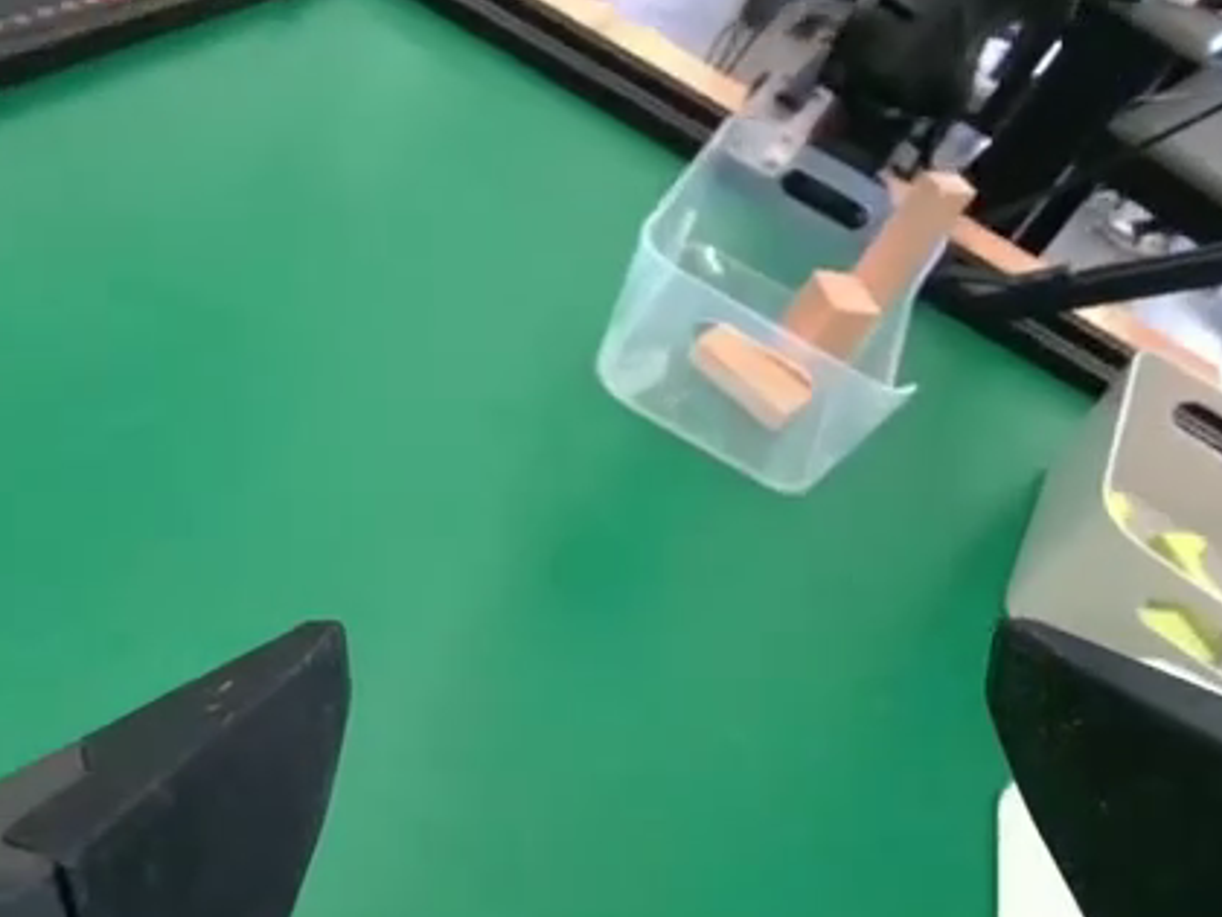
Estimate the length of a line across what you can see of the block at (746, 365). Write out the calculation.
Physical size ≈ 5.4 cm
Opposite edges: (704, 330), (797, 408)
Apparent size = √((797 - 704)² + (408 - 330)²) = 121 px
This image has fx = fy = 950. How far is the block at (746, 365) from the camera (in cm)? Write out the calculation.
Depth = focal length · physical size / apparent size = 950 · 5.4 / 121 = 42.4 cm
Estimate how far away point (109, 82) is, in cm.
47.2
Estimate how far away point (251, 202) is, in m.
0.45
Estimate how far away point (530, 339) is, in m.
0.46
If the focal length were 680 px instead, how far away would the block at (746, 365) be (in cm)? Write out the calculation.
Depth = focal length · physical size / apparent size = 680 · 5.4 / 121 = 30.3 cm
